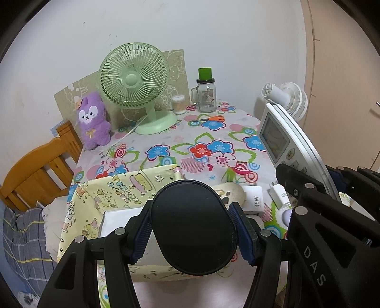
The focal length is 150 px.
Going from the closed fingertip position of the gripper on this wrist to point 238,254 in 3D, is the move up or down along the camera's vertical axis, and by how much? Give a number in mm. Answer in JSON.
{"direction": "down", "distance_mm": 106}

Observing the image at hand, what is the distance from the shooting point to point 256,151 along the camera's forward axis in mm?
362

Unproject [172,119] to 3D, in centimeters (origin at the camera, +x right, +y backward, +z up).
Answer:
(-7.0, -52.4, 17.3)

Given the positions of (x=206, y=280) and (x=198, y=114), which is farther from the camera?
(x=198, y=114)

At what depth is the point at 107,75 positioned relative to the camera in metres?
0.305

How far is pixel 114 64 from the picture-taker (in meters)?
0.287

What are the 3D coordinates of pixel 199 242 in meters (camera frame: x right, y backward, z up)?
(0.005, -0.086, -0.050)

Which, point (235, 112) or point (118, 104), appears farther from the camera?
point (235, 112)

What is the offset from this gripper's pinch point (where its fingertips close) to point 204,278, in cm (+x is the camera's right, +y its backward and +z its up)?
(2.0, -4.0, -13.5)

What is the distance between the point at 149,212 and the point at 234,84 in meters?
0.791

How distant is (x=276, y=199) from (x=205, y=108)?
447mm

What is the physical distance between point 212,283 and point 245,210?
0.130 metres

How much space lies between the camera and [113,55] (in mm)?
270

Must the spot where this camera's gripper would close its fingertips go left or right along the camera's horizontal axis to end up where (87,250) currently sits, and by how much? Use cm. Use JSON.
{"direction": "left", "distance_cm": 5.6}

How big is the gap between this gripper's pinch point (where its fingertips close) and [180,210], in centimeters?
3.1

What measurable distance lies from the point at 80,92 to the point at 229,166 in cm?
62.3

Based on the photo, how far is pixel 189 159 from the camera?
367 mm

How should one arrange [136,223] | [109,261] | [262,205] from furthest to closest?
[262,205] > [136,223] > [109,261]

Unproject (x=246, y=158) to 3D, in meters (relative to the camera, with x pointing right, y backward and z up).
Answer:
(0.139, -0.347, 0.018)

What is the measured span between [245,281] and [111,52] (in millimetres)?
577

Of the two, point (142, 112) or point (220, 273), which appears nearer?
point (220, 273)

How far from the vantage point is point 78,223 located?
173 millimetres

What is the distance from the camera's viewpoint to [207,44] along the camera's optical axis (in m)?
0.490

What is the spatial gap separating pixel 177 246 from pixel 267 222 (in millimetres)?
206

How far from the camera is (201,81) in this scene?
0.487 meters

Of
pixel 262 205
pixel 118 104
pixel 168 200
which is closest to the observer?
pixel 168 200

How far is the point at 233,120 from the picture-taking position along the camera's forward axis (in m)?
0.499
